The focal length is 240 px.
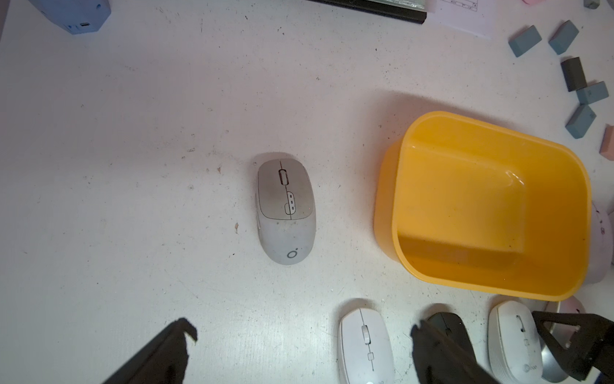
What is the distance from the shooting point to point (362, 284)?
295 mm

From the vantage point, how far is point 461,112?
34.1 centimetres

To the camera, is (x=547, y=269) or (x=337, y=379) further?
(x=547, y=269)

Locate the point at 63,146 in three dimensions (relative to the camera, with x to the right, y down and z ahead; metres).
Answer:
(-0.247, -0.043, 0.240)

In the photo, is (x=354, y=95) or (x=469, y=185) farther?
(x=469, y=185)

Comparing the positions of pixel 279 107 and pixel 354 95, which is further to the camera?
pixel 354 95

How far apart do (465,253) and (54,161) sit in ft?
1.575

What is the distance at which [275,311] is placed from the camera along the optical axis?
0.884 ft

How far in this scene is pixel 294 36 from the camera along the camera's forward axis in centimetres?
30.2

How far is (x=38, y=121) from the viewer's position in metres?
0.238

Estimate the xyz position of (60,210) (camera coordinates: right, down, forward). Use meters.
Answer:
(-0.246, 0.018, 0.234)

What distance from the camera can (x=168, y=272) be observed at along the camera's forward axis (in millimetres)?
250

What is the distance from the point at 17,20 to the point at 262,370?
1.393ft

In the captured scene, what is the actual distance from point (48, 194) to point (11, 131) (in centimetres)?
6.8

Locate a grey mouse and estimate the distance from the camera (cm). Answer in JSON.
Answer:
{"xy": [285, 210], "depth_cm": 24.6}

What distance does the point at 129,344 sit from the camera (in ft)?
0.773

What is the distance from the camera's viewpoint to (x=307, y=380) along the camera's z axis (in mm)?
271

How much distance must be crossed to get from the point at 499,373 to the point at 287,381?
27.3 cm
